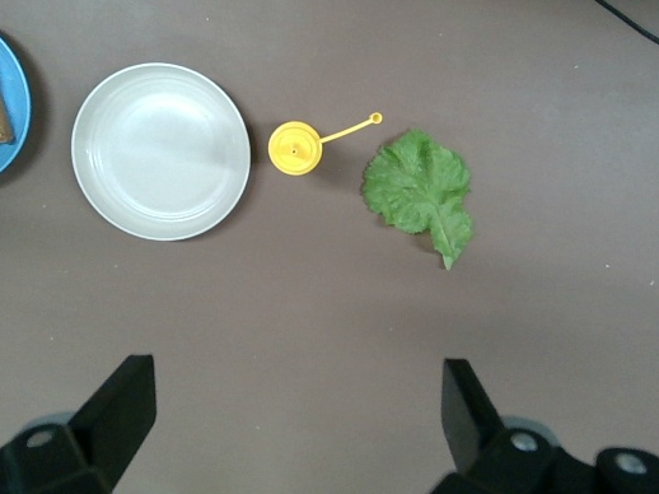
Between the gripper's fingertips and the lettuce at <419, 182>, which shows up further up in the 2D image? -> The lettuce at <419, 182>
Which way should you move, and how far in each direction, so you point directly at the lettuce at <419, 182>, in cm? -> 11.3 to the right, 2.1 up
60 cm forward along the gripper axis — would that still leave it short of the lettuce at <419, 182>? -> Nope
